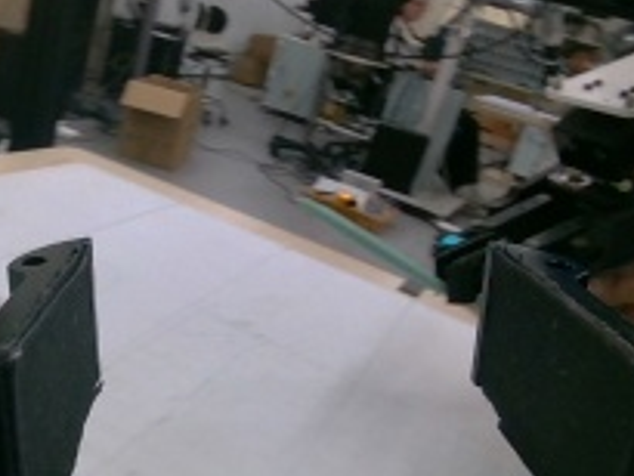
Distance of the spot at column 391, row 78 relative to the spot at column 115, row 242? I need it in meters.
~3.47 meters.

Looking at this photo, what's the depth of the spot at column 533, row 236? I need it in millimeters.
~384 millimeters.

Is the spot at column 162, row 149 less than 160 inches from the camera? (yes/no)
Yes.

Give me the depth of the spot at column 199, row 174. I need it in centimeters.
~310 centimeters.

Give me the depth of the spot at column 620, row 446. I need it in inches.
~3 inches.

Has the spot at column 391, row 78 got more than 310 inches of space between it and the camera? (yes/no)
No.

